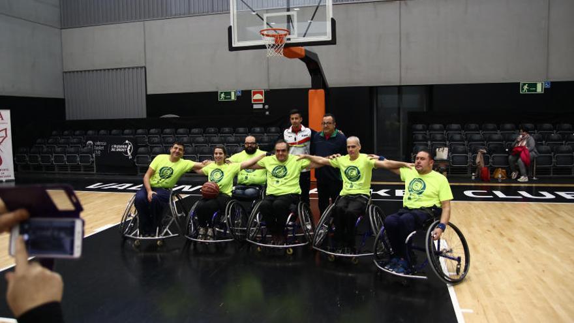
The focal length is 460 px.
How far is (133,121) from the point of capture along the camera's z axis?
41.2 feet

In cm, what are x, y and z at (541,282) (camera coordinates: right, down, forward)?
(210, 100, 375)

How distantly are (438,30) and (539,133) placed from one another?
3.54 m

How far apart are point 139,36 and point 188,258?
35.3ft

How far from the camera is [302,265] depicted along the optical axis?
4289mm

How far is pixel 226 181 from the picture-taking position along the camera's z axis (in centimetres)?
514

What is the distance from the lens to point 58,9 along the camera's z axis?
46.4 feet

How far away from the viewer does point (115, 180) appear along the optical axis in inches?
415

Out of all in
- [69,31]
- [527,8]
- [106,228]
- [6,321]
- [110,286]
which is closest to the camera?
[6,321]

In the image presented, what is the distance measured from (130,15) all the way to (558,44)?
11.8m

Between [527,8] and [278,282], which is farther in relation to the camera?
[527,8]

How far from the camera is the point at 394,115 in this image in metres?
12.6

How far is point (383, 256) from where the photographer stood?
4277mm

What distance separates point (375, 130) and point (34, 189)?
1197cm

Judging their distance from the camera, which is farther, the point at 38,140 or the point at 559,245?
the point at 38,140

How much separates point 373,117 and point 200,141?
15.5ft

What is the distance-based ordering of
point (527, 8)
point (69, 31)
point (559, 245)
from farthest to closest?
point (69, 31), point (527, 8), point (559, 245)

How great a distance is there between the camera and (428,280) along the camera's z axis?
3.88 m

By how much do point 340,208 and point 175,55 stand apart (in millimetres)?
10442

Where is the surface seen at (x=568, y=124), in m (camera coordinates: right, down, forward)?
(6.53, -0.85, 10.58)

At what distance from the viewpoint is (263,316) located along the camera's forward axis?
10.4ft

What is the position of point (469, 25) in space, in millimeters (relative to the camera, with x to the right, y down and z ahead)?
(4633, -3464, 11586)
